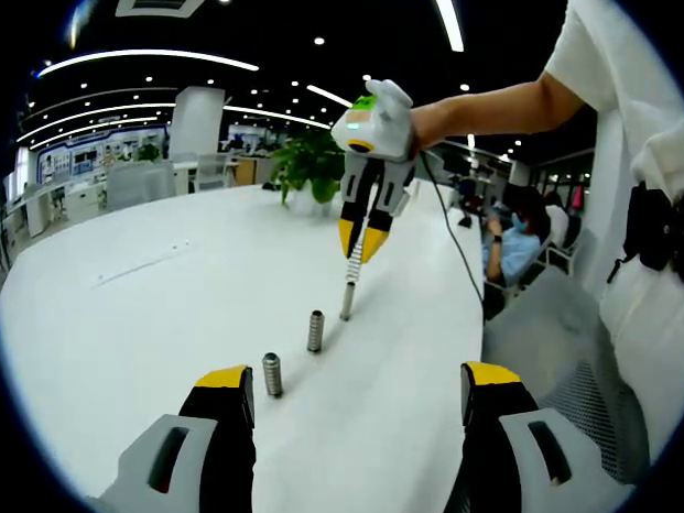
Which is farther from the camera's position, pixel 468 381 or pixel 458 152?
pixel 458 152

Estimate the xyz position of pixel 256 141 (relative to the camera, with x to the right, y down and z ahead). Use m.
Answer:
(-2.409, -3.182, 5.607)

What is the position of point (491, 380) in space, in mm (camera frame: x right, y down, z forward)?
(64, 54, 75)

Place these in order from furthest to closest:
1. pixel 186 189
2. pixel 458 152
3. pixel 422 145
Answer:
pixel 458 152
pixel 186 189
pixel 422 145

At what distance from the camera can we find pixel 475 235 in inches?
38.14

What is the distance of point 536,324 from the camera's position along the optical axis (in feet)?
0.782

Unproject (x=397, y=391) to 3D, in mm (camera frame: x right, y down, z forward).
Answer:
(60, 151, 225)

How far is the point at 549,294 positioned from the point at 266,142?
6.862 m

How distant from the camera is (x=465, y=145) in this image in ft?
17.037

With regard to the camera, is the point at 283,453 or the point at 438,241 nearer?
the point at 283,453

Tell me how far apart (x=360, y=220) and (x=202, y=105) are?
6.177 meters

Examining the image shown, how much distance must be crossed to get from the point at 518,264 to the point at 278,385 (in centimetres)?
110.7

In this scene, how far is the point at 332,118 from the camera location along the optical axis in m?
5.817

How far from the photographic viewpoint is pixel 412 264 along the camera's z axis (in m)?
0.546

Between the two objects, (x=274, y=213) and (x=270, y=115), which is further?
(x=270, y=115)

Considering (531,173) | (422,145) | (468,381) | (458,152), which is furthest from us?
(458,152)

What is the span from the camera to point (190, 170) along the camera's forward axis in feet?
7.636

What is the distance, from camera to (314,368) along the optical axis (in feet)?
0.800

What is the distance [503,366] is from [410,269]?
31.2 cm

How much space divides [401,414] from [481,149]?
6923 millimetres

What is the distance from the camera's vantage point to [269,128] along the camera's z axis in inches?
223.78

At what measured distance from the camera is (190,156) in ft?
9.667

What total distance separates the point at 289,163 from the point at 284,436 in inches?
29.50
